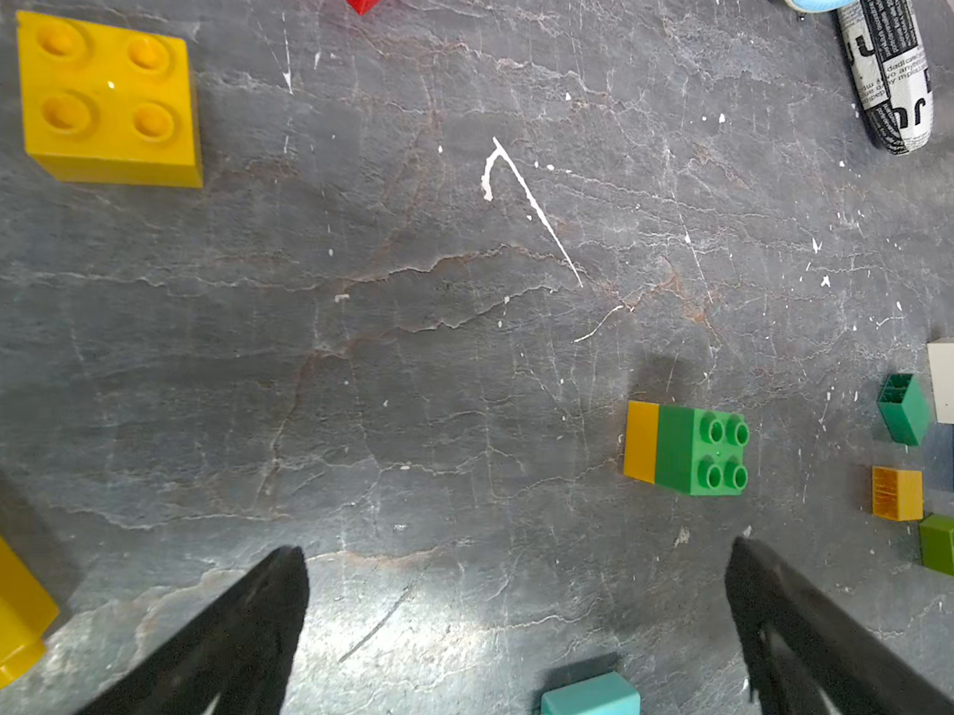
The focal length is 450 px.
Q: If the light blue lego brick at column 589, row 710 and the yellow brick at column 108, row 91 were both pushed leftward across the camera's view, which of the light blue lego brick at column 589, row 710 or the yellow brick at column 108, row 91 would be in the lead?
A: The yellow brick.
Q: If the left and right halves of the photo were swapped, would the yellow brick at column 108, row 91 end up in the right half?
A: Yes.
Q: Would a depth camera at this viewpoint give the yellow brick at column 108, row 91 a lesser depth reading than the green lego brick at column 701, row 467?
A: Yes.
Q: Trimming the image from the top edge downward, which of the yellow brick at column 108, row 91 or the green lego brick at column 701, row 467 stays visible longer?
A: The green lego brick.
